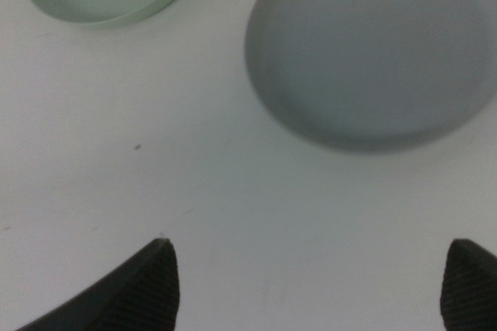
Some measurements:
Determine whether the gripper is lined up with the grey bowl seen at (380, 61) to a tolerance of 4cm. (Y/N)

N.

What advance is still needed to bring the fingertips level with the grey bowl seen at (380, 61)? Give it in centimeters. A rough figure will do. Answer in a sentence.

The forward offset of the grey bowl seen at (380, 61) from the gripper's fingertips along the tool axis is 22cm.

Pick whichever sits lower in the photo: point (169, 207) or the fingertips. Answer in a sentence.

In the photo, the fingertips appear lower than point (169, 207).

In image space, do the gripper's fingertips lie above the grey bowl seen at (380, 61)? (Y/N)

N.

